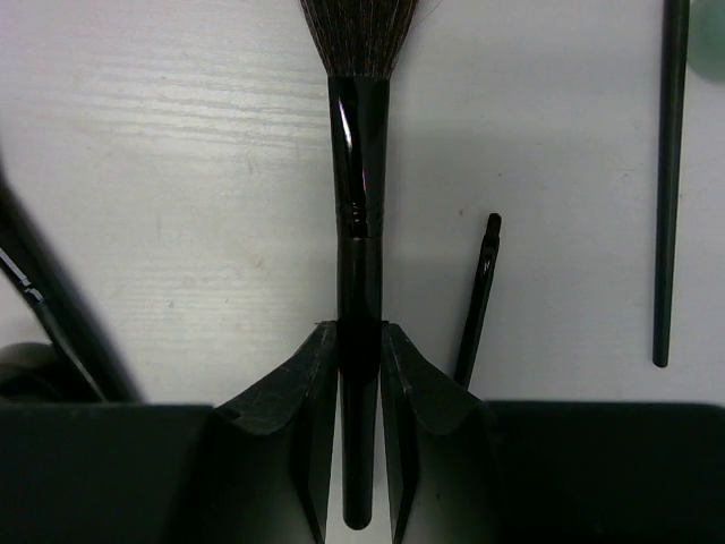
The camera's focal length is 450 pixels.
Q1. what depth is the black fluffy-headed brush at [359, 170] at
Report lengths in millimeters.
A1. 128 millimeters.

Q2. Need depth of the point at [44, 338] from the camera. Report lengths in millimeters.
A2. 157 millimeters.

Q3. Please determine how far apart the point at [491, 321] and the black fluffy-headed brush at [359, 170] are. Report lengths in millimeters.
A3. 73 millimeters.

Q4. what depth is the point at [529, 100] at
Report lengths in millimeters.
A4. 142 millimeters.

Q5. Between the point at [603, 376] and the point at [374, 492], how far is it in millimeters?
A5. 98 millimeters.

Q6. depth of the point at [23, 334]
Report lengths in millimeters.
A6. 156 millimeters.

